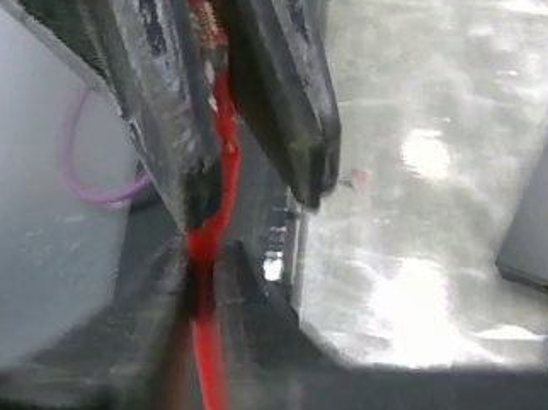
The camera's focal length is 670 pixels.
Question: As seen in the photo, which lies farther from the camera: the spot at column 85, row 317 or the spot at column 0, row 296?
Answer: the spot at column 0, row 296

Question: Would you say the spot at column 388, row 203 or the spot at column 167, row 67 is farther from the camera?
Answer: the spot at column 388, row 203

Question: Estimate how far from the lens the spot at column 359, row 94 is.
Answer: 42.5cm

Question: distance camera the spot at column 516, row 48
Answer: 39.1cm

Question: What's the depth to the spot at column 501, row 162?
Answer: 37.0cm

